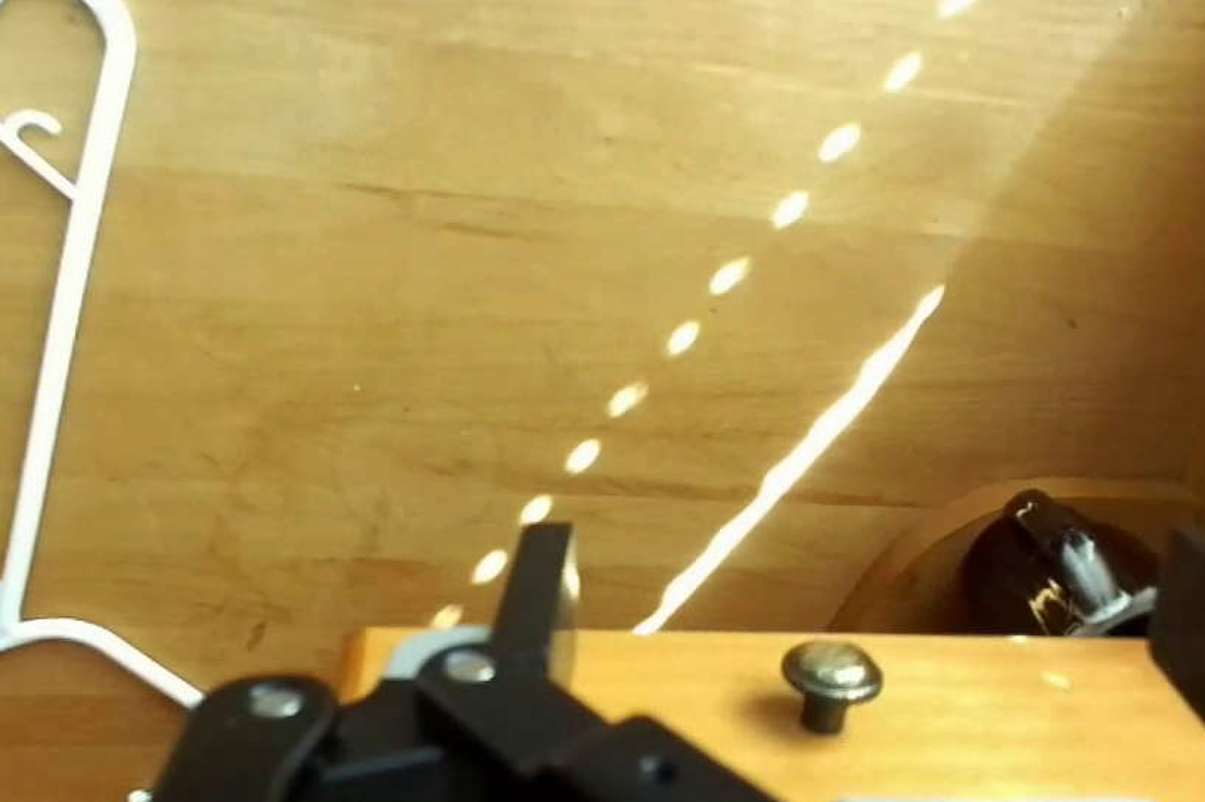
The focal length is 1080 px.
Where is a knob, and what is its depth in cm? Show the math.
Position in the image: (831, 671)
Endpoints: (794, 647), (851, 706)
Span in the image = √((851 − 794)² + (706 − 647)²) = 82 px
Actual span ≈ 1.7 cm
Depth = focal length × actual span / span in the image = 1080 × 1.7 / 82 = 22.4 cm
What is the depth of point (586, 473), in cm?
41.5
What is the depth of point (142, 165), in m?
0.349
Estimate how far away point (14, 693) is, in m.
0.419
